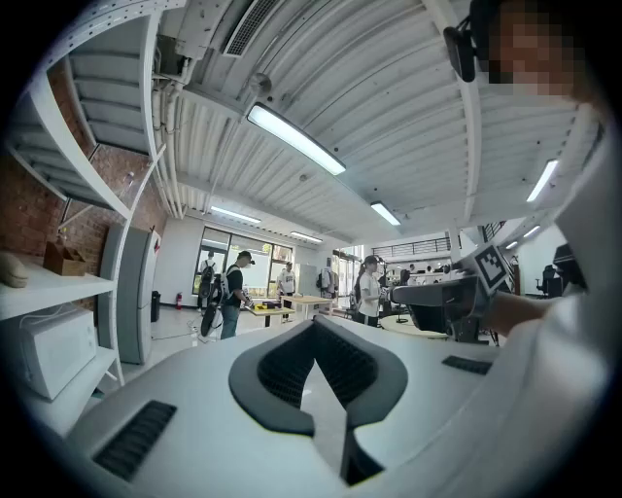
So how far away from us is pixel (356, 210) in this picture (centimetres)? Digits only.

321.1

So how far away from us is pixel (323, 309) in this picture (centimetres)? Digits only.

528.2

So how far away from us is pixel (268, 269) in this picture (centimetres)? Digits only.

527.1

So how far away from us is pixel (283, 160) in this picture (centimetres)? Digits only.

192.7

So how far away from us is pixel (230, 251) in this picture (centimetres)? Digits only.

444.2

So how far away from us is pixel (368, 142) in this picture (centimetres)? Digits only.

149.7

